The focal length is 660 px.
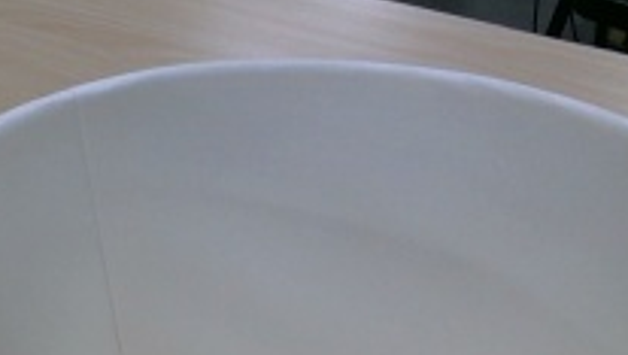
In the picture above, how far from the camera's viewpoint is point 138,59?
346mm

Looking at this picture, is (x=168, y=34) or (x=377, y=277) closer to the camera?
(x=377, y=277)

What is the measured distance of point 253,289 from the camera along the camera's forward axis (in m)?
0.13

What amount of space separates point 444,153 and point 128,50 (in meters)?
0.28

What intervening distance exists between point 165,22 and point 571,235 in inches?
12.42

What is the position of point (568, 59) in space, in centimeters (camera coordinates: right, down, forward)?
(13.0, -6.1, 36.2)

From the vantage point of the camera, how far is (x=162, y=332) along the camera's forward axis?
0.414 ft

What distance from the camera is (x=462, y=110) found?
0.11 metres

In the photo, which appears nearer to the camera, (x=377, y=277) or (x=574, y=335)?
(x=574, y=335)

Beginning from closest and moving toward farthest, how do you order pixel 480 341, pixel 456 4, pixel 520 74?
pixel 480 341 → pixel 520 74 → pixel 456 4

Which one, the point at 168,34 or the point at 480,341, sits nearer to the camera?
the point at 480,341

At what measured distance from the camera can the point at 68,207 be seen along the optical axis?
0.09 meters

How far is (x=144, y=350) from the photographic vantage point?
125mm

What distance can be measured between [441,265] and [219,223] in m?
0.04

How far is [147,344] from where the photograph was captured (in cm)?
12.4

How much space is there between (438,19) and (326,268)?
0.29 metres

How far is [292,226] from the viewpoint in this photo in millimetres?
128

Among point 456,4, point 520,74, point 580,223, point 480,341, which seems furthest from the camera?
point 456,4

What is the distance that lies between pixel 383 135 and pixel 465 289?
3.3cm

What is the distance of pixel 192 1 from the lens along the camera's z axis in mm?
400

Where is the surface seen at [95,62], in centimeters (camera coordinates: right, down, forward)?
(-11.6, -6.1, 34.1)

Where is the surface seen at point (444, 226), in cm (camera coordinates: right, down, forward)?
(2.3, 0.9, 12.3)
